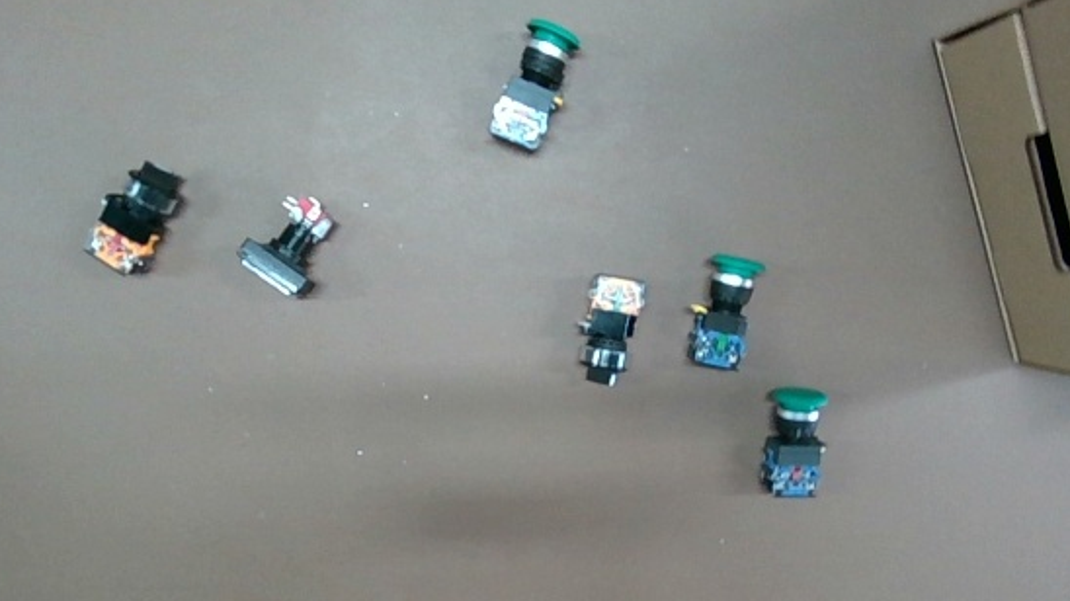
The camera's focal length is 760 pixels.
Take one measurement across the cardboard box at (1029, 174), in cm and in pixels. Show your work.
Actual size ≈ 24.2 cm
Opposite edges: (1029, 0), (1029, 363)
Size in the image = 363 - 0 = 363 px
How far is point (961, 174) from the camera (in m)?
0.54
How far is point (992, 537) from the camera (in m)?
0.59
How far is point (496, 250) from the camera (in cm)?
54.7
